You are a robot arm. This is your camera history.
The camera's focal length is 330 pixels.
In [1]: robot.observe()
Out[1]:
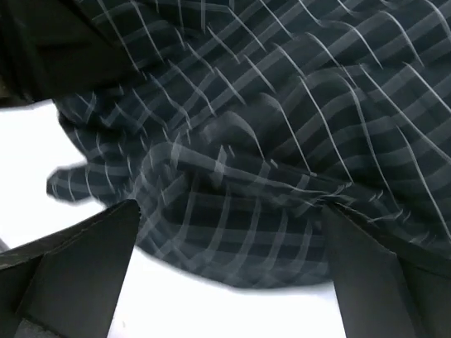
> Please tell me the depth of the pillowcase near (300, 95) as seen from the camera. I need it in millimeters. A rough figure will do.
about 142 mm
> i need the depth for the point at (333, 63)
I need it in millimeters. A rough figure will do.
about 158 mm
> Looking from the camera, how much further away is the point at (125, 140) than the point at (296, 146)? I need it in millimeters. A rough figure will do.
about 64 mm
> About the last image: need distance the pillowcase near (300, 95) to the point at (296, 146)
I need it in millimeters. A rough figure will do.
about 23 mm
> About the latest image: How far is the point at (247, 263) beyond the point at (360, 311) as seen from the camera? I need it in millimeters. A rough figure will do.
about 69 mm
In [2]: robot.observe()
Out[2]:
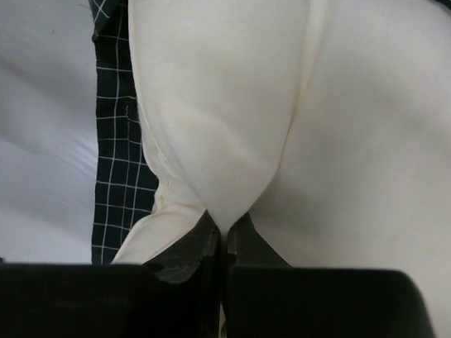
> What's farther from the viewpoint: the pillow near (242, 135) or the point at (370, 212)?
the point at (370, 212)
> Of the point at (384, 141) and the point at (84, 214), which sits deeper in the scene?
the point at (84, 214)
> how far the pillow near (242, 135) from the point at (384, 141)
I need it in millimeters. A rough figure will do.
about 82 mm
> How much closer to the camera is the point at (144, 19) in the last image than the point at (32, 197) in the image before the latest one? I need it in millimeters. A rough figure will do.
177 mm
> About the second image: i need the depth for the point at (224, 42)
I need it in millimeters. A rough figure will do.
about 150 mm
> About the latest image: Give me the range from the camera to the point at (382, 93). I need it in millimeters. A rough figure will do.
about 163 mm
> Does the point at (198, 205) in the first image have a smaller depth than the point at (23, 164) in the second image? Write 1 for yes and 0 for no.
1
